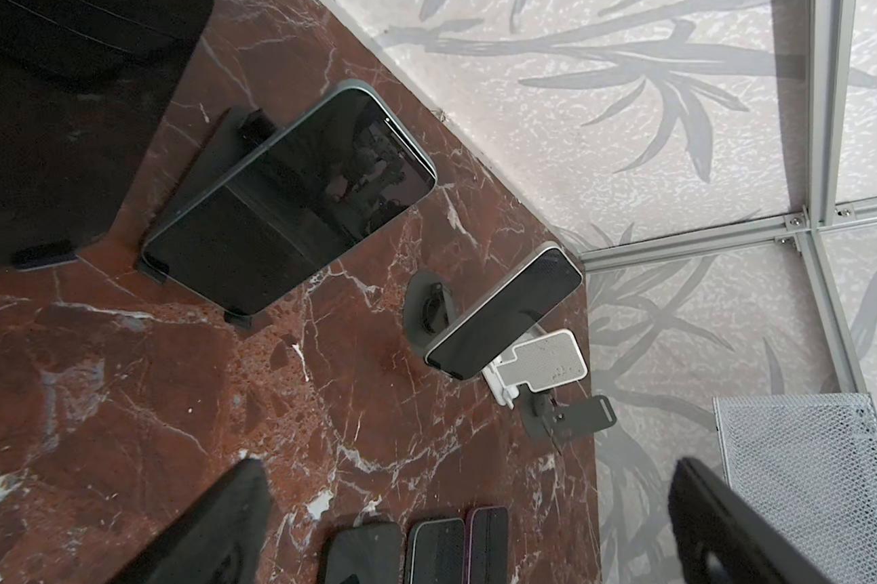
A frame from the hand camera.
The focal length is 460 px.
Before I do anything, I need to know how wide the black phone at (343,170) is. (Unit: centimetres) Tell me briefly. About 7.1 cm.
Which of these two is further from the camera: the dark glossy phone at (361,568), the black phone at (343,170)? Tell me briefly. The dark glossy phone is the more distant one.
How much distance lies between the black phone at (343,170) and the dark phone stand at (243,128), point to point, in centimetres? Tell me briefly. Somewhere around 12.4 cm.
